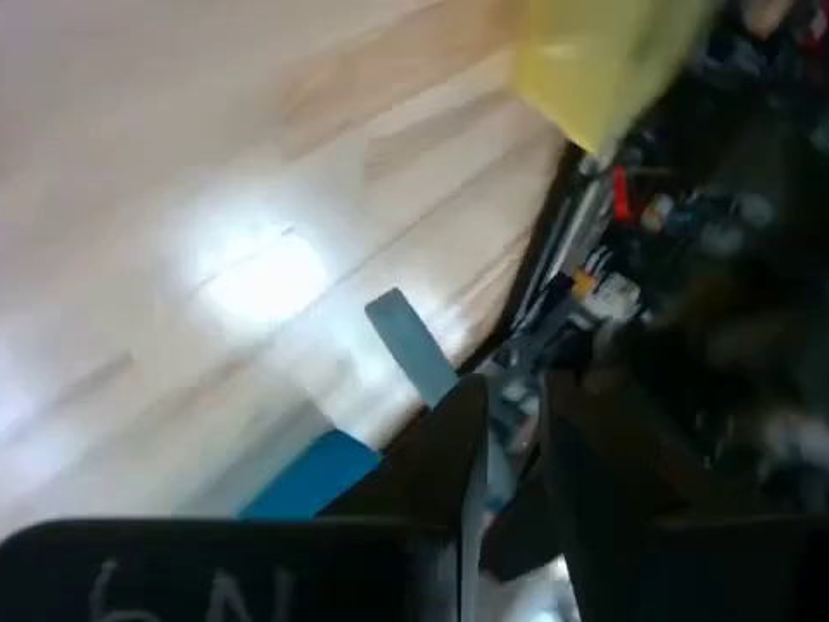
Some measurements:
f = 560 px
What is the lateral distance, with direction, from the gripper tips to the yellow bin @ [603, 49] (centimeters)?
5.9 cm to the right to line up with the yellow bin @ [603, 49].
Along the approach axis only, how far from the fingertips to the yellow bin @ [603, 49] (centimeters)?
It's 23.0 cm.
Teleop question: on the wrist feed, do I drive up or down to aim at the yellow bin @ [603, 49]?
Up.
